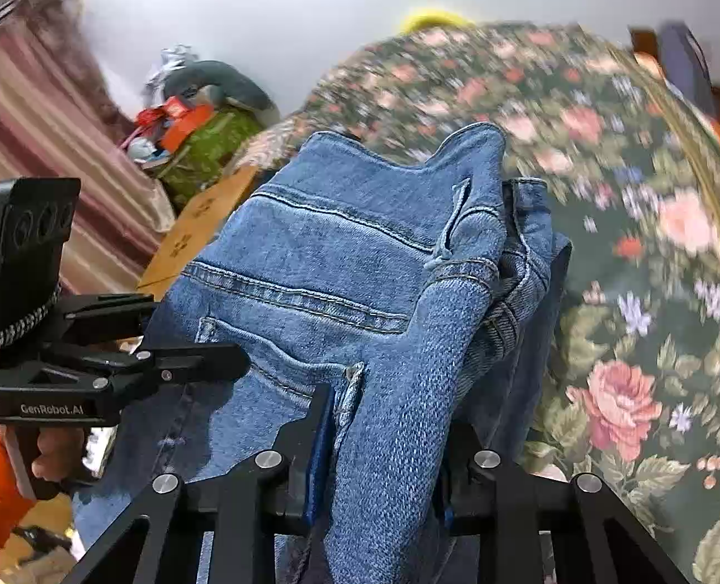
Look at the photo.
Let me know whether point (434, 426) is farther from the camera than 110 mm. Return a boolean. false
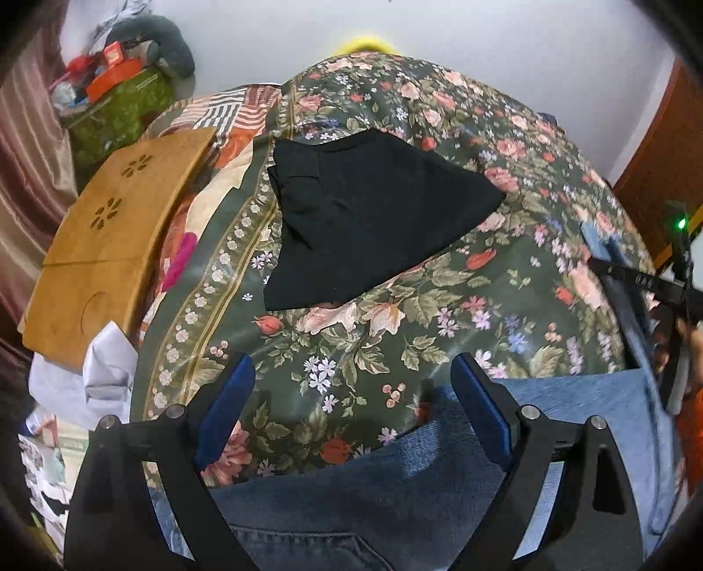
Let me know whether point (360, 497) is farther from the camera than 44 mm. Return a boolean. true
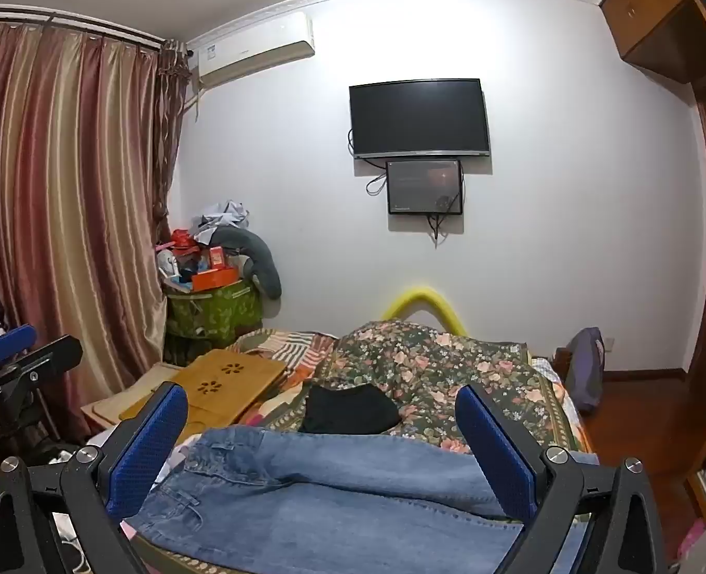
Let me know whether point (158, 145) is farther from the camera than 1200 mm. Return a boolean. true
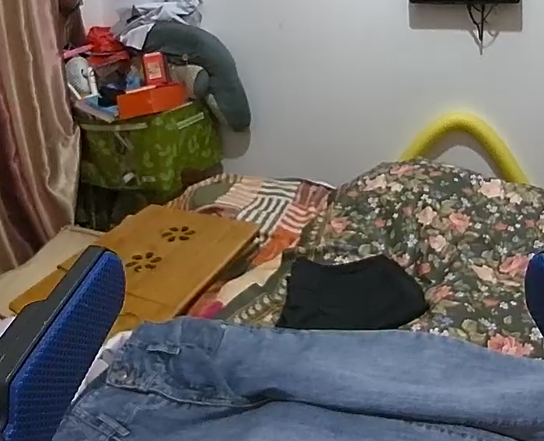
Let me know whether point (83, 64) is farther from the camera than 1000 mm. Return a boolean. true
